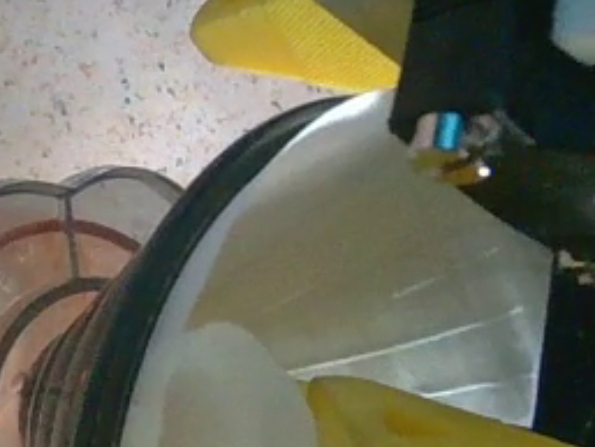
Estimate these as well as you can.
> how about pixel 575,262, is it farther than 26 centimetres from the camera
No
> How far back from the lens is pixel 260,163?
Approximately 12 centimetres
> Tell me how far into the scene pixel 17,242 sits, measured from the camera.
Approximately 17 centimetres
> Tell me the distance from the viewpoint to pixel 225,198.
Approximately 11 centimetres
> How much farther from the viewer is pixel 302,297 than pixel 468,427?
Approximately 5 centimetres
